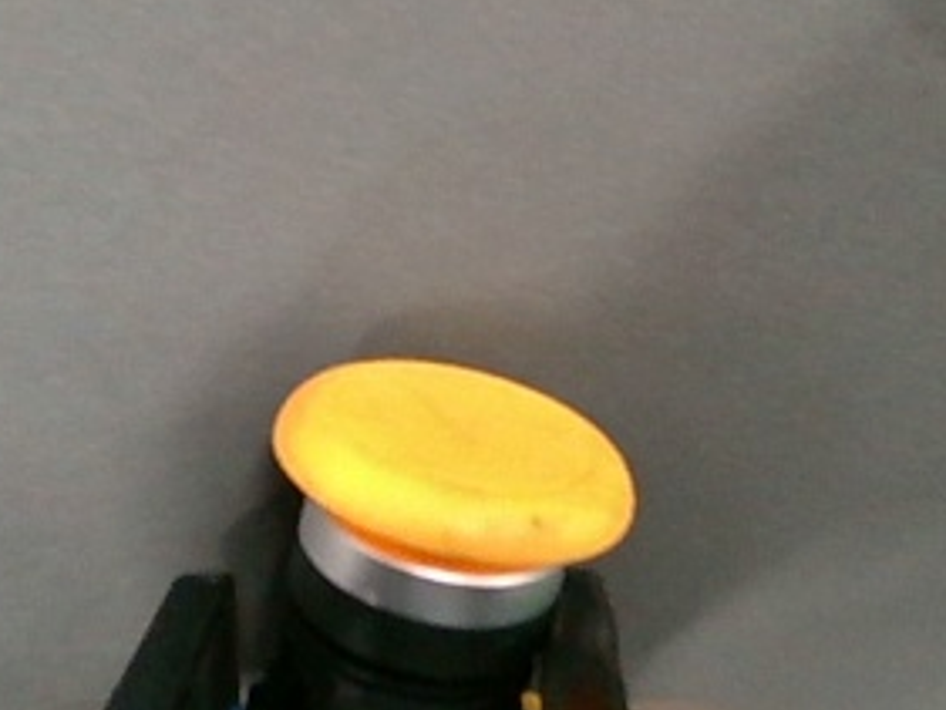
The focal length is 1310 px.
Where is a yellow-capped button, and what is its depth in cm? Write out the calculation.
Pixel: (452, 469)
Edges: (273, 434), (634, 500)
Apparent size = √((634 - 273)² + (500 - 434)²) = 367 px
True size ≈ 4.0 cm
Depth = focal length × true size / apparent size = 1310 × 4.0 / 367 = 14.3 cm
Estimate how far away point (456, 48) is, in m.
0.151
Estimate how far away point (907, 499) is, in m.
0.168
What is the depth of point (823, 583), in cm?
16.9
